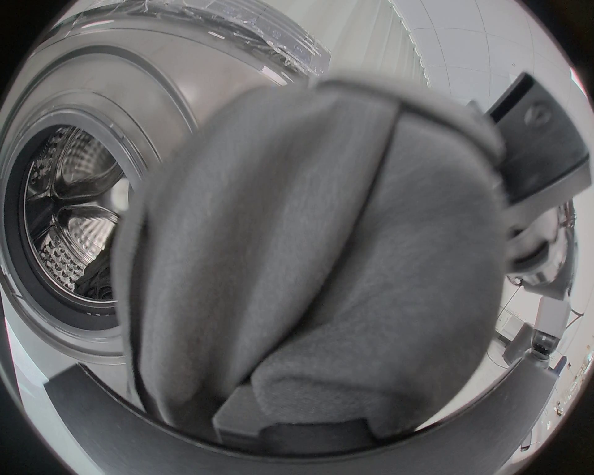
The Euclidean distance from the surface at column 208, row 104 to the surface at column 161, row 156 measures 7 centimetres.
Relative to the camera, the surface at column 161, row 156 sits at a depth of 13 centimetres.
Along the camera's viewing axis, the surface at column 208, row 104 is 12 centimetres out.
